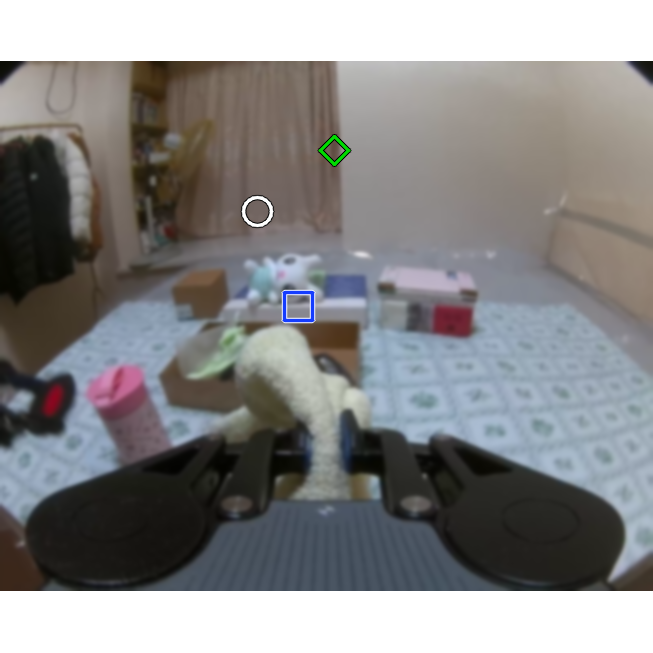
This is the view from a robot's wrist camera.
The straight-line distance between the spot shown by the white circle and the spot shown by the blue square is 174.4cm.
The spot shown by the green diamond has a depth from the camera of 181.5cm.
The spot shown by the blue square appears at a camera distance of 70.9cm.
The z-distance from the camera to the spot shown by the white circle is 212.8cm.
